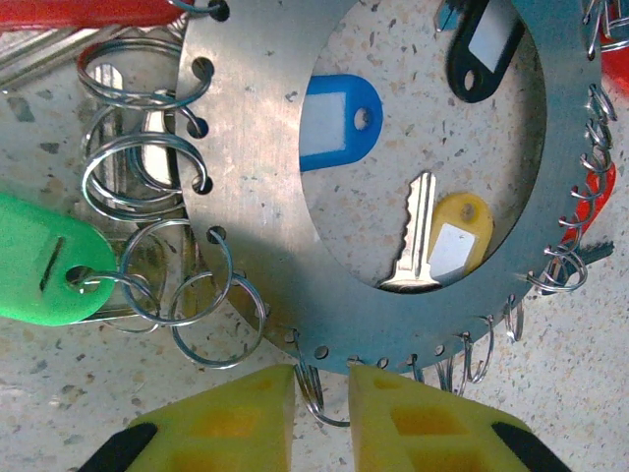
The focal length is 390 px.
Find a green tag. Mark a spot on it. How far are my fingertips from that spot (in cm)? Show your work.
Where the fingertips would meet: at (321, 382), depth ≈ 9.3 cm
Green tag: at (44, 243), depth ≈ 7.1 cm
Ahead = object depth - fingertip depth = 7.1 - 9.3 = -2.2 cm
Right of the fingertips ≈ -5.2 cm
Down from the fingertips ≈ -3.4 cm
Straight-line distance = √(ahead² + right² + down²) = √((-2.2)² + (-5.2)² + (-3.4)²) = 6.6 cm
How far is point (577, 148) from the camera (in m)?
0.141
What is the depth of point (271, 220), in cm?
9.4
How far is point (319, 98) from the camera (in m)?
0.093
